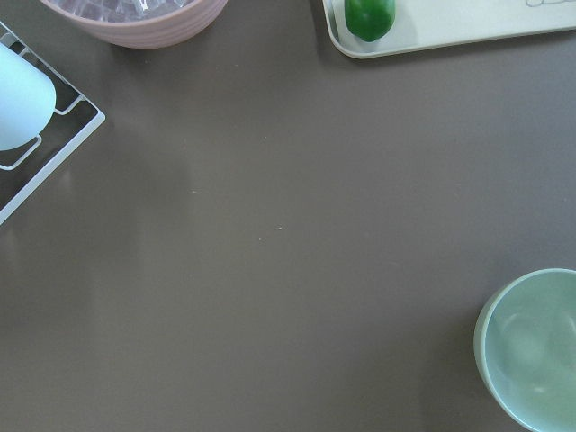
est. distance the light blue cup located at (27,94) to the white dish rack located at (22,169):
11.7 centimetres
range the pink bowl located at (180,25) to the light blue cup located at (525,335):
42.3 centimetres
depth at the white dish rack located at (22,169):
40.5 centimetres
